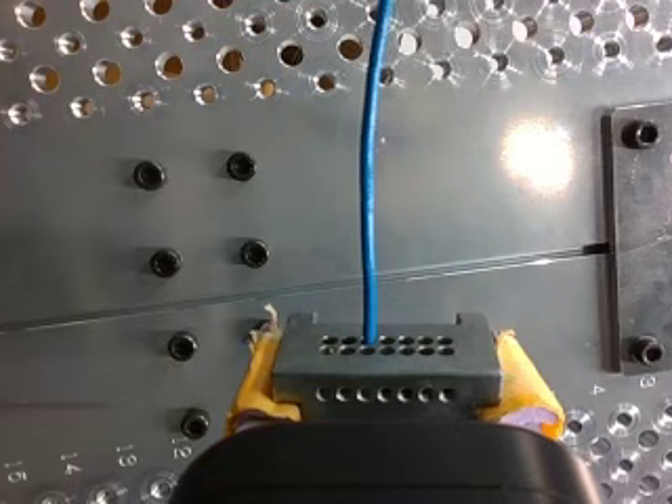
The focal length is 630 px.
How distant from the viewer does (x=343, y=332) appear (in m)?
0.125

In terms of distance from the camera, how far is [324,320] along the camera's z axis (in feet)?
0.760

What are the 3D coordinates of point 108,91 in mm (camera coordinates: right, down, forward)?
(-75, -53, 215)

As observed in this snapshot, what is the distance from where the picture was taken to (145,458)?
0.781 ft

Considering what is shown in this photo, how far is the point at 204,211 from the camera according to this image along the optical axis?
0.732ft

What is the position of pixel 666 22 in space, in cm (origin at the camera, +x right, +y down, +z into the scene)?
(11.6, -8.0, 21.7)

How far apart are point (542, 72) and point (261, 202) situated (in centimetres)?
10.8

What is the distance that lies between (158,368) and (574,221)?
0.161 metres

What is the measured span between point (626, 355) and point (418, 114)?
12.1 cm

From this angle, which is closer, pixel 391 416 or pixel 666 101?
pixel 391 416

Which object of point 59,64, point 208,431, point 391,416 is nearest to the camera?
point 391,416

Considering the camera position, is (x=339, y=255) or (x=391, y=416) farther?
(x=339, y=255)

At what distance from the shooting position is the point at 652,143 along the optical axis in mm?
215

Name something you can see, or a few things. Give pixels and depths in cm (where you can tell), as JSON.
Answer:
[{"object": "thin blue cable", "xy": [368, 158]}, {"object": "dark connector block", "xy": [381, 364], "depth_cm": 11.3}]

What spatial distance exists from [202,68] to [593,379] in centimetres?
18.3

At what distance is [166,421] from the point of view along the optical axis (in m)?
0.236

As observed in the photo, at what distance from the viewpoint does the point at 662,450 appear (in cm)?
24.6

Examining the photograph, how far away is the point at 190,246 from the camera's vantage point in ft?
0.739
